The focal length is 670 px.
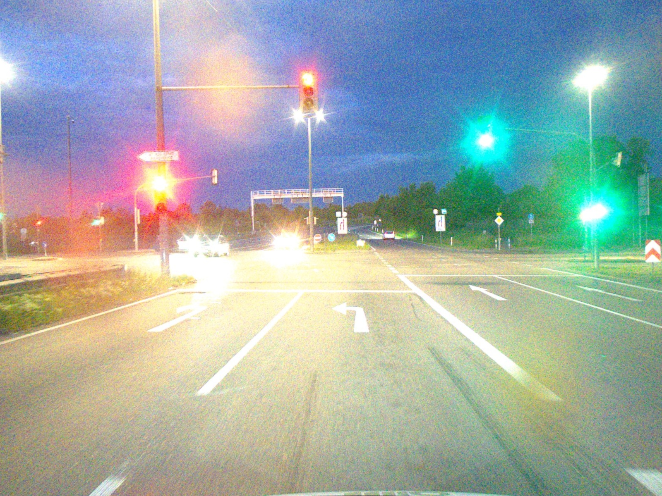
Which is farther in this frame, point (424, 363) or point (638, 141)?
point (638, 141)

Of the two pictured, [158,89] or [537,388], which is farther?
[158,89]

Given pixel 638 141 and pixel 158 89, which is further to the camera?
pixel 638 141

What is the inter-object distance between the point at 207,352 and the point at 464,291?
1166cm

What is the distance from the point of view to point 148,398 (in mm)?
6575

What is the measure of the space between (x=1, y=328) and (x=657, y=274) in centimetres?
2201

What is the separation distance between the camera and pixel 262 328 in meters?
11.7

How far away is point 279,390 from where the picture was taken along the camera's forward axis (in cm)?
694

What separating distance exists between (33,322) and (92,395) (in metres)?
5.65

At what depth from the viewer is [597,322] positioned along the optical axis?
1247 centimetres

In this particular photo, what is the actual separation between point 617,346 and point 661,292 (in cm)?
1055

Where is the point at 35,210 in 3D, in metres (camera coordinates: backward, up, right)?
(-61.60, 3.21, -26.67)

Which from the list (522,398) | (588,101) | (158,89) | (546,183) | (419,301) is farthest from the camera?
(546,183)

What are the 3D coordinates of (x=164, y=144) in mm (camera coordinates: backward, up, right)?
(-22598, 3321, -5544)

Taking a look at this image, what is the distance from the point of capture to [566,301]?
53.5 feet

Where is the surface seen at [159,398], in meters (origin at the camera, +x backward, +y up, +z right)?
(-6.63, -1.40, -1.67)

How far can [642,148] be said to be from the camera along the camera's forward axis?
67.8 metres

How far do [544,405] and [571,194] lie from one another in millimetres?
68395

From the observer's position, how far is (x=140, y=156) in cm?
2232

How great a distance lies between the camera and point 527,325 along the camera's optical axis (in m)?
12.0

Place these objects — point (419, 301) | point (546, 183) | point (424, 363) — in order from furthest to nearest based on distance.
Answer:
point (546, 183) > point (419, 301) > point (424, 363)

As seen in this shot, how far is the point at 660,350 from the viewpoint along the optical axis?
928 cm

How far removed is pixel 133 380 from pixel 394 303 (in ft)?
30.6
